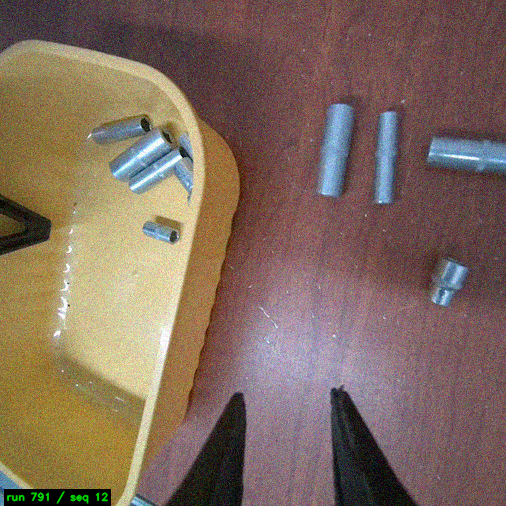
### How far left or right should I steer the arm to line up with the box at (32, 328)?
left by 210 mm

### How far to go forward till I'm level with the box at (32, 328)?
111 mm

